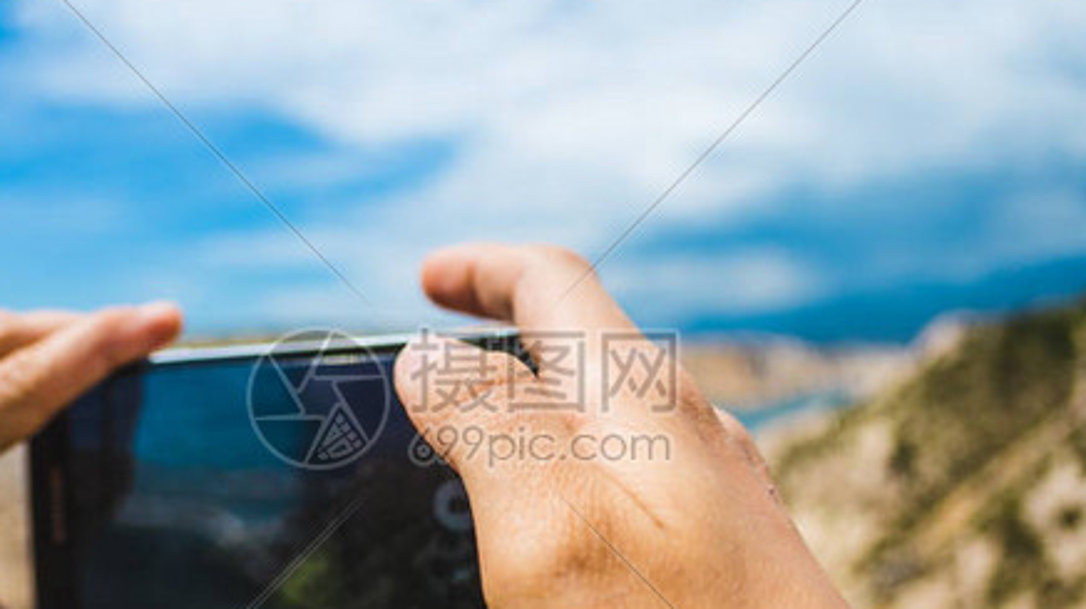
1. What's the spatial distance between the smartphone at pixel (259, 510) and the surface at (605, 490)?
Roughly 16.3 centimeters in a straight line.
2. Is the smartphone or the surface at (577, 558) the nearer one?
Closer: the surface at (577, 558)
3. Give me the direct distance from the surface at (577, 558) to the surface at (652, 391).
It's about 2.9 centimeters.
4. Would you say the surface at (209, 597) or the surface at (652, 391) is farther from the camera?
I think the surface at (209, 597).
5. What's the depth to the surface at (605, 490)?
Around 17.5 centimeters.
